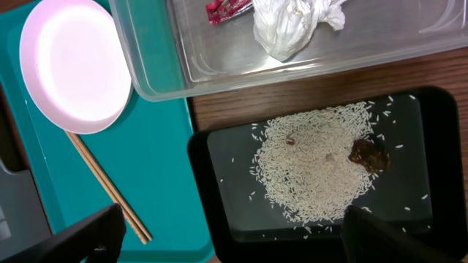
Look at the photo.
1. Should the jaws be shifted right to match up with the white tissue? Write 1 for yes and 0 for no.
1
2. Should the jaws be shifted right to match up with the white round dish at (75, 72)? Write 1 for yes and 0 for no.
0
3. Should the jaws be shifted right to match up with the chopstick? Write 1 for yes and 0 for no.
0
4. How far in front of the tool tip does the white tissue sit along the gripper's axis, ignoring sideways offset (inches)? No need to be exact.
7 inches
